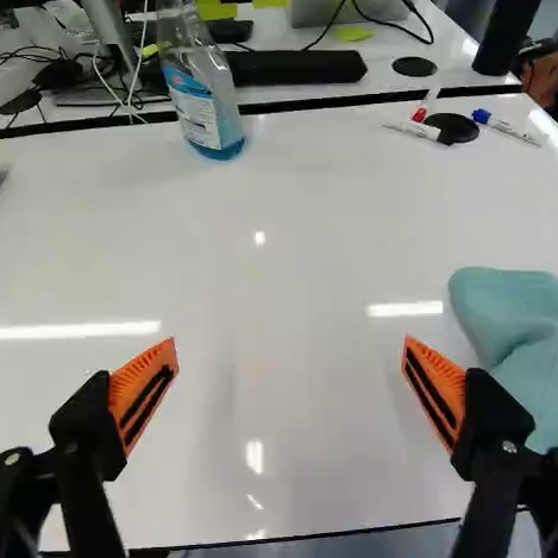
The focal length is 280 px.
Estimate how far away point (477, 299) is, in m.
0.277
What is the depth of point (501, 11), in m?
0.492
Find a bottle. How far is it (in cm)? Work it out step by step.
Position in the image: (194, 67)
Edge pixels: (167, 81), (227, 62)
Size in pixels = sqrt((227 - 167)**2 + (81 - 62)**2) = 63 px
Actual size ~ 8.5 cm
Distance = focal length * actual size / size in pixels = 280 * 8.5 / 63 = 37.8 cm
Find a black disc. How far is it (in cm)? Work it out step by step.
Position in the image: (419, 67)
Edge pixels: (393, 63), (436, 69)
Size in pixels = sqrt((436 - 393)**2 + (69 - 63)**2) = 43 px
Actual size ~ 8.9 cm
Distance = focal length * actual size / size in pixels = 280 * 8.9 / 43 = 58.0 cm
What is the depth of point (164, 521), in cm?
21.6
